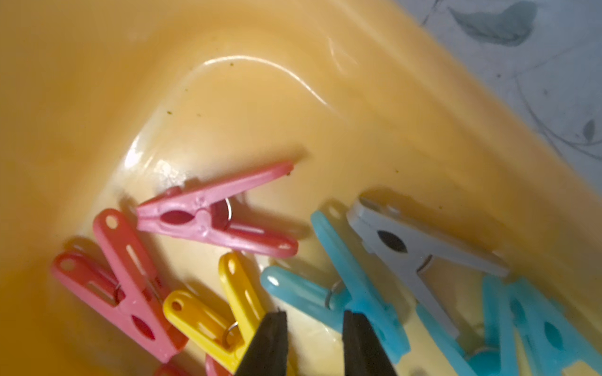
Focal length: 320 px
Please compute the straight-line distance between the yellow clothespin at (249, 306) and the spot at (140, 112).
7.6 centimetres
In this photo, does the yellow clothespin at (249, 306) lie less than 5.6 centimetres from the point the shot was taken from? (yes/no)
no
For the log: distance between the spot at (337, 356) and the teal clothespin at (355, 292)?
3.4 centimetres
please estimate depth for the teal clothespin at (355, 292)
11.4 centimetres
Report the depth value at the spot at (422, 27).
10.2 centimetres
the depth at the spot at (337, 356)?
13.2 centimetres
From this vantage point, how far off is the spot at (581, 41)?
9.8 centimetres
Given the spot at (159, 189) and the spot at (435, 9), return the one closer to the camera.
the spot at (435, 9)
